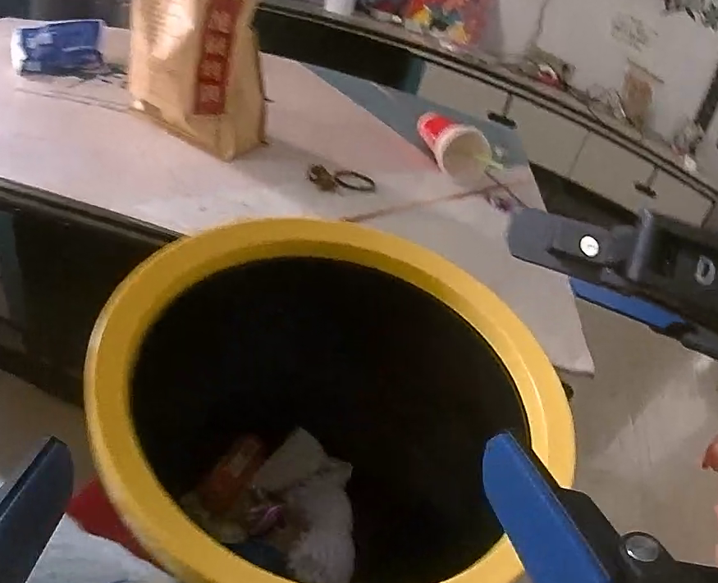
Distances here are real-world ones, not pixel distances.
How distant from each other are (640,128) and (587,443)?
4.512 feet

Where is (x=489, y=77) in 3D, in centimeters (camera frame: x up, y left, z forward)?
(72.1, -46.6, 158.1)

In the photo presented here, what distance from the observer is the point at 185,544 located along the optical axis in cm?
16.6

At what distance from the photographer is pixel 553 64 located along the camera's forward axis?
1.810 metres

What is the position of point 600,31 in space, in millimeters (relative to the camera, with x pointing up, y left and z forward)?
(1037, -1022, 1691)

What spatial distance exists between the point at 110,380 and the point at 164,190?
32.6cm

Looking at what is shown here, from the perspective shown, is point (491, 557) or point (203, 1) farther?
point (203, 1)

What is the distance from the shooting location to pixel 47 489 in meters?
0.083

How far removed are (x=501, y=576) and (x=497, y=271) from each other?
40.1 centimetres

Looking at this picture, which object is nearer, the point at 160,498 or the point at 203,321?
the point at 160,498

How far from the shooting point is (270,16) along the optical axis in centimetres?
154.1

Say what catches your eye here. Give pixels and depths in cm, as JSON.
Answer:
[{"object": "yellow-rimmed bin", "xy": [191, 547], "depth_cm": 16.7}, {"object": "low table", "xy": [76, 145], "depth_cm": 51.9}, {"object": "blue packet", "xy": [56, 44], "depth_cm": 67.4}, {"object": "brown paper bag", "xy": [203, 47], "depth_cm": 49.0}, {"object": "tipped red-and-white cup", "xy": [452, 141], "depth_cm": 67.8}]

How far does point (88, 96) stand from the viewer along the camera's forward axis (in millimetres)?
630

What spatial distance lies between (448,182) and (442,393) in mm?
405

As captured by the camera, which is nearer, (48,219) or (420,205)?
(48,219)

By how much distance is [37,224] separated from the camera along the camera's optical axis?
0.455 m

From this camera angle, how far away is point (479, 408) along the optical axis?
34.2 centimetres

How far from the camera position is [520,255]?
0.174 m
